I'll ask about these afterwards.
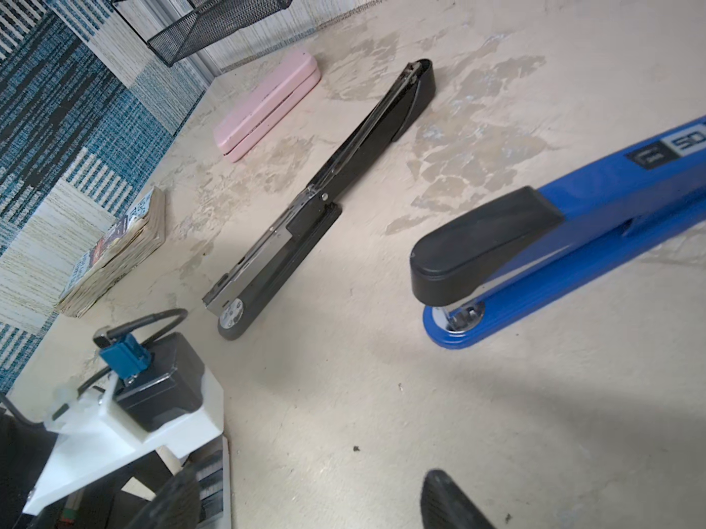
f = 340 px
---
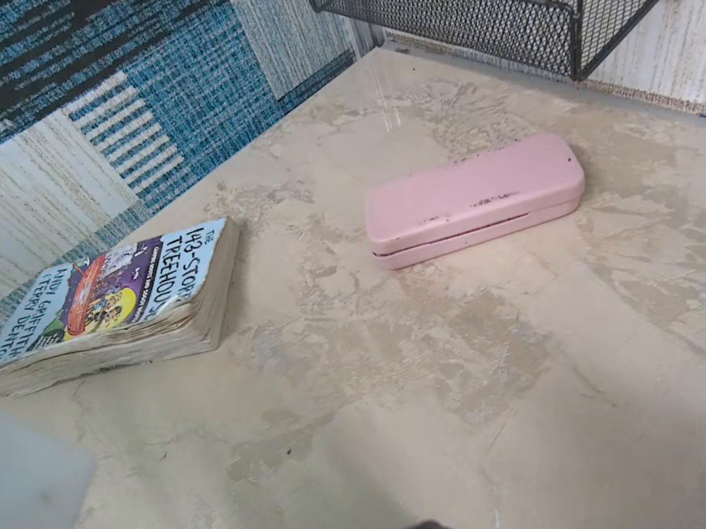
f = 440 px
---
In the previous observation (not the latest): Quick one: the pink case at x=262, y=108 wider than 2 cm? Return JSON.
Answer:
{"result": true}
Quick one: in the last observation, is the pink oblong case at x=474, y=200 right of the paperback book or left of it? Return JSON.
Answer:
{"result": "right"}
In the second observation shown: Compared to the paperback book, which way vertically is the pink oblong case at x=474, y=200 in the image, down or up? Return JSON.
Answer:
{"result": "up"}
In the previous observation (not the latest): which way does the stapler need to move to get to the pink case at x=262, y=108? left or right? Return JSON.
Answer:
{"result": "left"}
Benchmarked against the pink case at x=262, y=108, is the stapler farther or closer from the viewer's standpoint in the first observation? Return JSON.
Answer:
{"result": "closer"}
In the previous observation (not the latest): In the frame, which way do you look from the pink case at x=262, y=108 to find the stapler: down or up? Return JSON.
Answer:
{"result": "down"}
